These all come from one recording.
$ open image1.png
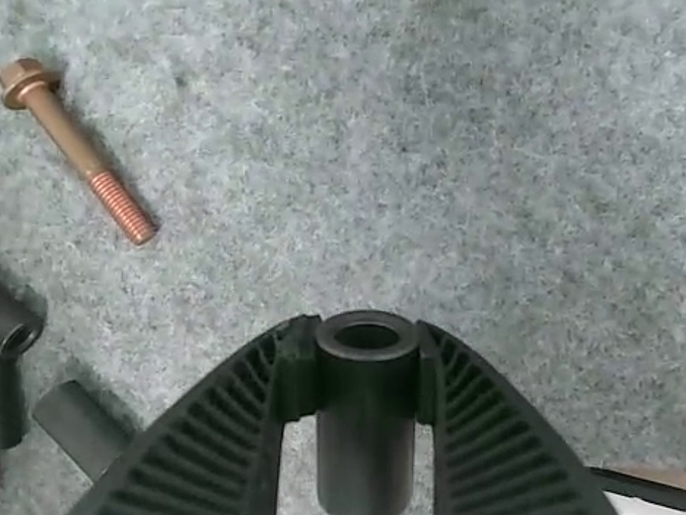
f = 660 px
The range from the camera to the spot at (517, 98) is 19.9 centimeters.
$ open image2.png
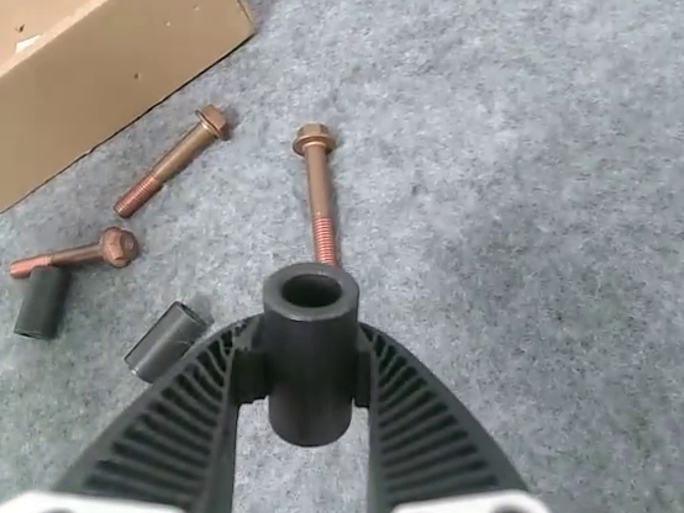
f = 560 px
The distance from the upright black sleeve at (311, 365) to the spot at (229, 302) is 14.8 centimeters.
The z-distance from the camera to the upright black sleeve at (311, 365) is 11.3 centimeters.
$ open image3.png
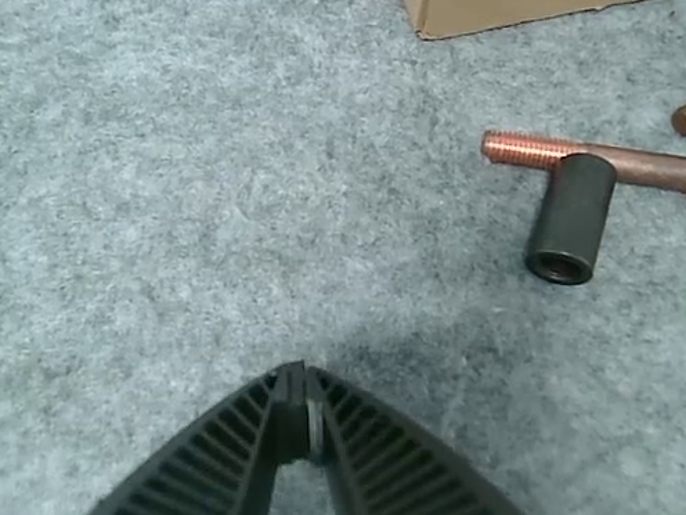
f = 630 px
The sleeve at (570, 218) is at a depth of 15.1 centimeters.
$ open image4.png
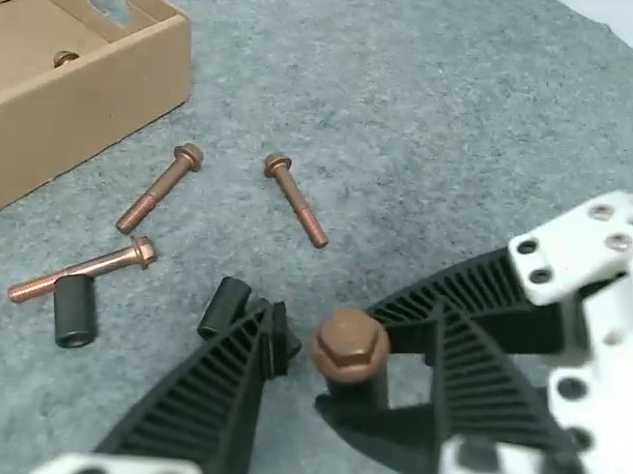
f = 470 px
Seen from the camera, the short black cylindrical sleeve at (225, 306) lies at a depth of 21.0 centimeters.
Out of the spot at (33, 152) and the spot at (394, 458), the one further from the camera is the spot at (33, 152).
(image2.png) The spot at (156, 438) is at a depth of 9.1 centimeters.
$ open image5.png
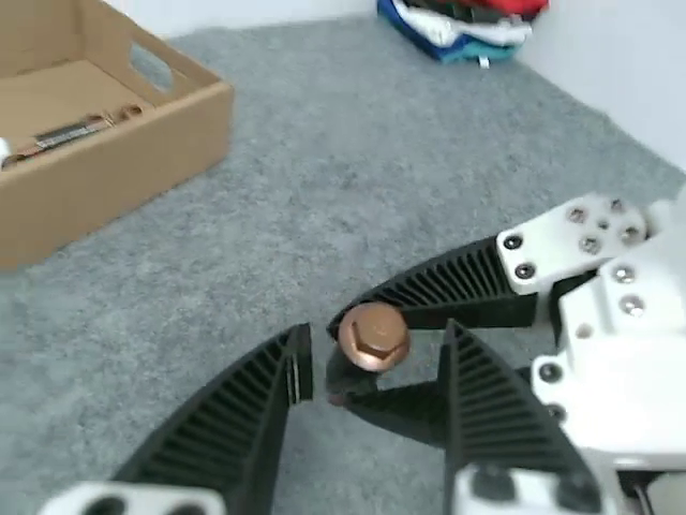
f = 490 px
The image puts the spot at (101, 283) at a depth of 24.4 centimeters.
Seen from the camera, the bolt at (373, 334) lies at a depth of 12.2 centimeters.
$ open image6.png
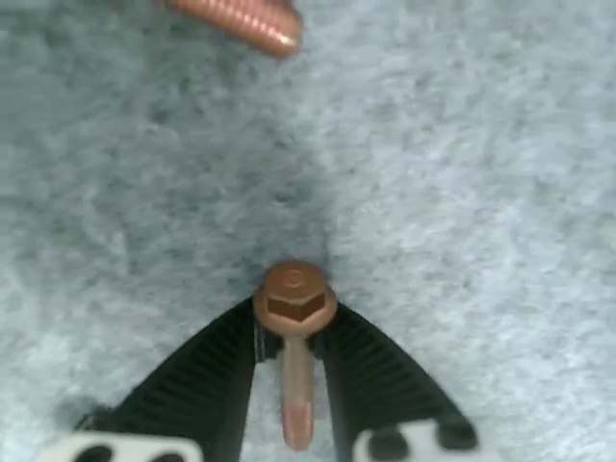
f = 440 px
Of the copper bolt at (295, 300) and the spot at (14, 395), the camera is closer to the copper bolt at (295, 300).
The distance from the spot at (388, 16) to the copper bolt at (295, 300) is 5.4 centimeters.
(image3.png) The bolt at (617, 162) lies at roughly 16.2 centimeters from the camera.
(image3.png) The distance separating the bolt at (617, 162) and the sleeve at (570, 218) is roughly 2.4 centimeters.
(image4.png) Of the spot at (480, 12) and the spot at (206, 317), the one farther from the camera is the spot at (480, 12).
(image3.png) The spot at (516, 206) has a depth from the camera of 16.7 centimeters.
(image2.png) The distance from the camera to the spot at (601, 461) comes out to 19.6 centimeters.
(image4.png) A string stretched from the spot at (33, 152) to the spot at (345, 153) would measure 16.4 centimeters.
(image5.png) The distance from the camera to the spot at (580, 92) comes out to 57.6 centimeters.
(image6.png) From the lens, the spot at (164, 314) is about 9.7 centimeters away.
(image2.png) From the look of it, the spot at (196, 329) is 24.3 centimeters from the camera.
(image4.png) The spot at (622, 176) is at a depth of 35.8 centimeters.
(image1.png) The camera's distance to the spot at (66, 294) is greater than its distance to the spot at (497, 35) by 4.7 centimeters.
